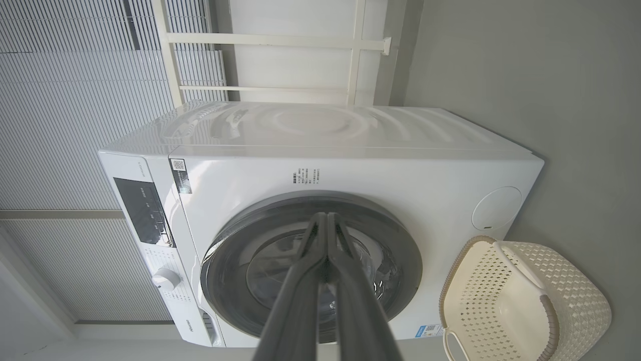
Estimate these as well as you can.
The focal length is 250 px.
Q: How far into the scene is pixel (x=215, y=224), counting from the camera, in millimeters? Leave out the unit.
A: 470
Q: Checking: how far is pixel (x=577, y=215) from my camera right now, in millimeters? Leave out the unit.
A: 414
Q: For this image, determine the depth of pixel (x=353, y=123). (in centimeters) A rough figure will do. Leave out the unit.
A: 62
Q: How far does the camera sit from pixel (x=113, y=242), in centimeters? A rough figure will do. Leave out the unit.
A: 182
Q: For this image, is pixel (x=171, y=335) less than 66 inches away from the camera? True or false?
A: false
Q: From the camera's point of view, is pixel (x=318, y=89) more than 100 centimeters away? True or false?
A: true
